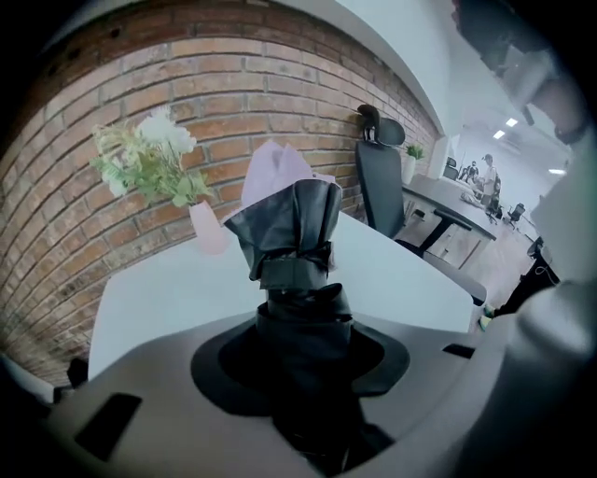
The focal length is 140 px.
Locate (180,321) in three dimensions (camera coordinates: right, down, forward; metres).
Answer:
(-0.222, 0.156, 0.198)

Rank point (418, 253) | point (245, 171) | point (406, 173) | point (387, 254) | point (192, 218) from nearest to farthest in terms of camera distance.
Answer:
point (192, 218)
point (387, 254)
point (245, 171)
point (418, 253)
point (406, 173)

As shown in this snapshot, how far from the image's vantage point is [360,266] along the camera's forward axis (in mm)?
291

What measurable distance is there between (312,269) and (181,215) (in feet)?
1.463

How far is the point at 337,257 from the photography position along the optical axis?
1.038 feet

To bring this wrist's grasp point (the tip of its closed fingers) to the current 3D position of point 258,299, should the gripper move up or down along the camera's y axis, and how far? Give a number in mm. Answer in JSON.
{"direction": "down", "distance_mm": 57}

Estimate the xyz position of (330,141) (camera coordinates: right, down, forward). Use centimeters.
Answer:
(13.3, -39.8, 49.5)

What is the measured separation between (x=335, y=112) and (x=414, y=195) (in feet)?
2.384

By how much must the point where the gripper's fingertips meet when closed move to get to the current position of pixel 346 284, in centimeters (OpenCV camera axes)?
(8.7, 3.4, 14.9)

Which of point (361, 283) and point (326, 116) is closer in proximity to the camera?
point (361, 283)

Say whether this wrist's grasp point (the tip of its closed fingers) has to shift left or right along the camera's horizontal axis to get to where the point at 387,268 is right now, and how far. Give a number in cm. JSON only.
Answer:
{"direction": "right", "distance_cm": 19.2}

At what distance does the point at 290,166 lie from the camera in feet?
0.353

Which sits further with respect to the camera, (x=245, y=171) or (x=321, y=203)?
(x=245, y=171)

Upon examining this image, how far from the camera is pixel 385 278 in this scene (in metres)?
0.261

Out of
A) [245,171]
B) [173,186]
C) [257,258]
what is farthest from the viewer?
[245,171]

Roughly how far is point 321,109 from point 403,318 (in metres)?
0.651

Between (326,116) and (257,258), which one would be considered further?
(326,116)

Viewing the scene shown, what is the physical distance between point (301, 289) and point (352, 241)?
0.307 meters

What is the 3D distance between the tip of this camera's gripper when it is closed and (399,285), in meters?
0.244

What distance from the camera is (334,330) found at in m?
0.075

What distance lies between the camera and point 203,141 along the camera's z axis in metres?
0.282

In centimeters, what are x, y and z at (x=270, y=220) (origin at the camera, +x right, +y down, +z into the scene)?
(-1.8, -1.2, 8.9)

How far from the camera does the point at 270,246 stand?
9.3 centimetres

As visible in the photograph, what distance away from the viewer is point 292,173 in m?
0.107

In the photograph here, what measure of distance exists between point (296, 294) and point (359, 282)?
0.220 meters

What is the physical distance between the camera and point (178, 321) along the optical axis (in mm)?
197
